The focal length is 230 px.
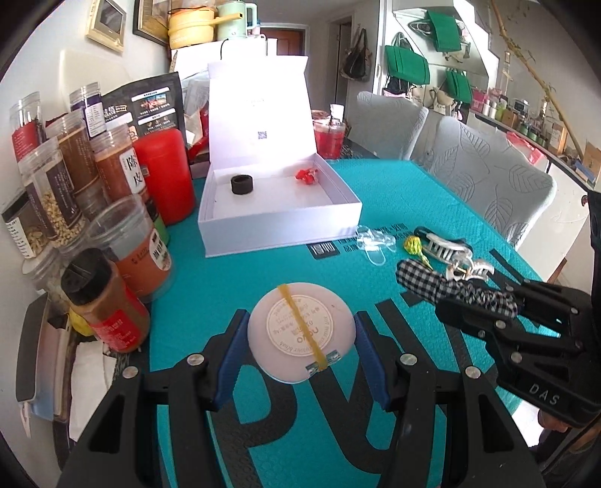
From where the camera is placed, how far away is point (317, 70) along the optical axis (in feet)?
9.06

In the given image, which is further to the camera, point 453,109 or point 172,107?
point 453,109

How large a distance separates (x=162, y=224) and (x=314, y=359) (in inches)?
11.90

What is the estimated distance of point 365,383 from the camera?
18.0 cm

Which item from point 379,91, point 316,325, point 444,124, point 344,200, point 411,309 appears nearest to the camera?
point 316,325

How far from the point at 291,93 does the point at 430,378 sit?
1.785ft

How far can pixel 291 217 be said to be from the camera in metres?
0.29

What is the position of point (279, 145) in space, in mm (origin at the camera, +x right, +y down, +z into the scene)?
(-43, -203, 444)

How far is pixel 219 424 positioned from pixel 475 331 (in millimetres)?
205

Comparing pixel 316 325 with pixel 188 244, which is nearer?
pixel 316 325

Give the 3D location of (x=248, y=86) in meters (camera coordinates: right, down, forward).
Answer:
(-0.114, -0.354, 0.421)

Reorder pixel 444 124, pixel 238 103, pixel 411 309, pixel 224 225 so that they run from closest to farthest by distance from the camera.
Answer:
1. pixel 411 309
2. pixel 224 225
3. pixel 238 103
4. pixel 444 124

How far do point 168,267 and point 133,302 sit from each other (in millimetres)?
69

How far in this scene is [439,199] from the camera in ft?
1.46

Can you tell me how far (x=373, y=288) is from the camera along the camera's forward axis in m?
0.27

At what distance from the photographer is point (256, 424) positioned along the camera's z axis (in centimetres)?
14.6

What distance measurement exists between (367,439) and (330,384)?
0.07m

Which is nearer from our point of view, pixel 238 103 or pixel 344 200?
pixel 344 200

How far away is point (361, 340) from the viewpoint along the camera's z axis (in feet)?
0.34

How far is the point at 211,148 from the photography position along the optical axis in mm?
415

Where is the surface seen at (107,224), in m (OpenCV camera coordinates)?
(-0.234, -0.027, 0.208)

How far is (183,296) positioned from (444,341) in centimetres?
30.9

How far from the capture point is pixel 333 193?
1.295 ft
